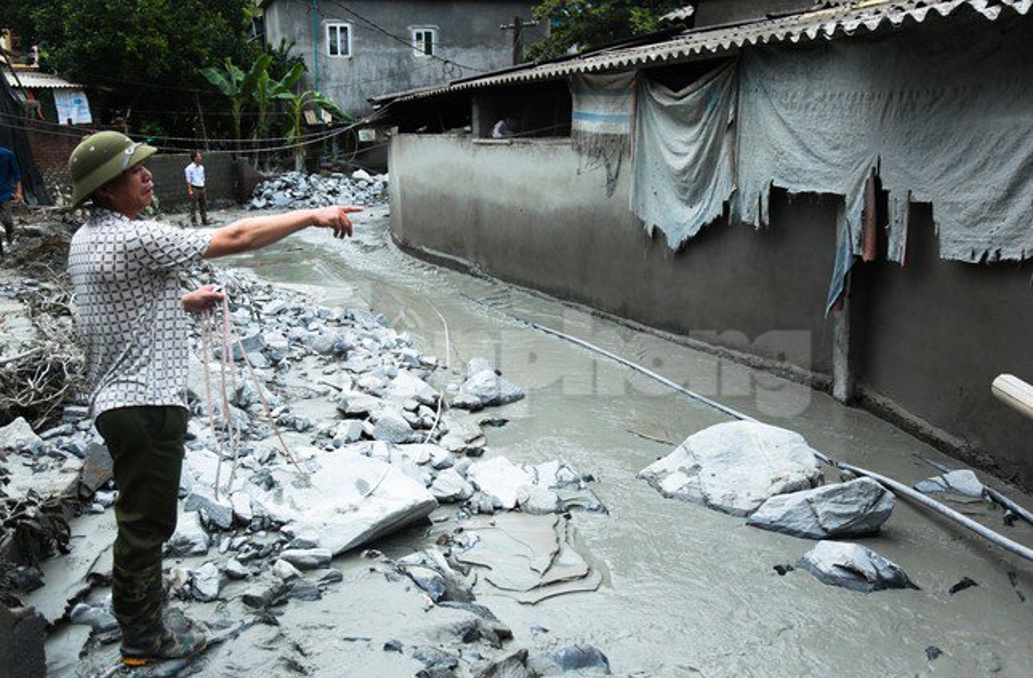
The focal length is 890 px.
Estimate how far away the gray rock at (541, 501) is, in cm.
515.2
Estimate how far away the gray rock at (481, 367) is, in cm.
803.9
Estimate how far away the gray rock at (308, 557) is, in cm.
400.8
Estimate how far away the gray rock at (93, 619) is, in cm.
346.9
